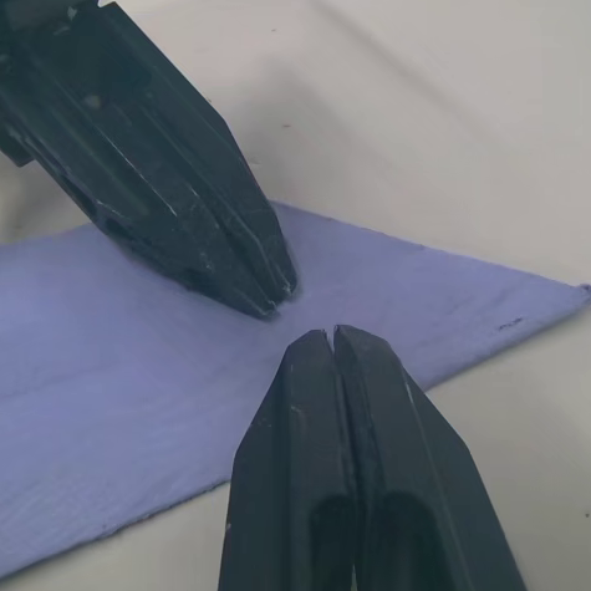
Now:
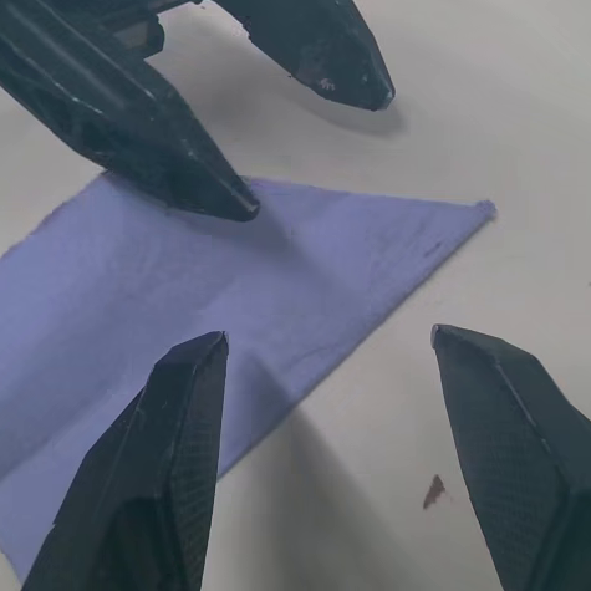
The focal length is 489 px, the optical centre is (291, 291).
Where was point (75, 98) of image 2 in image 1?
moved
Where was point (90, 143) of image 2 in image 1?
moved
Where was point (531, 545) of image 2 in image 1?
on the gripper
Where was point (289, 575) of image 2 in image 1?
out of view
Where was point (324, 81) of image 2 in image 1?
moved
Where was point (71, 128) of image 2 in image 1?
moved
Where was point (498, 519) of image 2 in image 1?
on the gripper
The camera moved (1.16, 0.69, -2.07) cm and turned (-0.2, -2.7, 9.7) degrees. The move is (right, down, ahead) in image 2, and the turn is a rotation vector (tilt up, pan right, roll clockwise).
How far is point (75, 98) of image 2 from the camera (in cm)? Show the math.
In image 1: it moved, so can't triangulate
Depth by eye: about 10.0 cm
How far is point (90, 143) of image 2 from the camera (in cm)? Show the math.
In image 1: it moved, so can't triangulate
Depth by eye: about 10.7 cm
